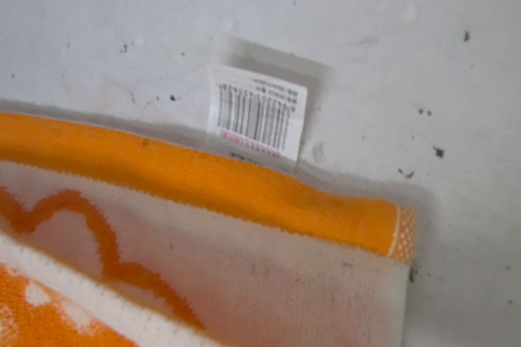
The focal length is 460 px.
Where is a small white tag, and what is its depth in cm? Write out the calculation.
Pixel: (255, 118)
Endpoints: (208, 102), (304, 124)
Size in pixels = √((304 - 208)² + (124 - 102)²) = 98 px
True size ≈ 3.0 cm
Depth = focal length · true size / size in pixels = 460 · 3.0 / 98 = 14.1 cm
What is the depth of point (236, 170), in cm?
13.3
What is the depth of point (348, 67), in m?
0.129
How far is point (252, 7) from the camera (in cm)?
13.5
